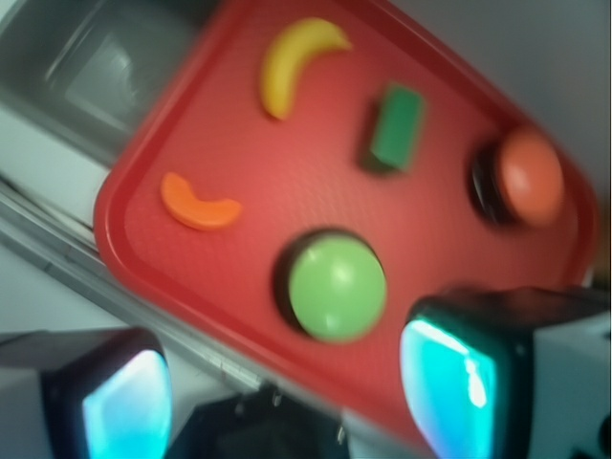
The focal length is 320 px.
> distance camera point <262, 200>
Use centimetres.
24.5 centimetres.
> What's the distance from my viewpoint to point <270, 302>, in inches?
9.7 inches from the camera.
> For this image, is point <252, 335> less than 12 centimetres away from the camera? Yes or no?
No.
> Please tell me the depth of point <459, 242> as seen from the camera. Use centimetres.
Roughly 27.5 centimetres from the viewpoint.
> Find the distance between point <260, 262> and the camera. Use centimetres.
24.4 centimetres, roughly.
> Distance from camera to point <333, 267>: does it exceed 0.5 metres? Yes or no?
No.
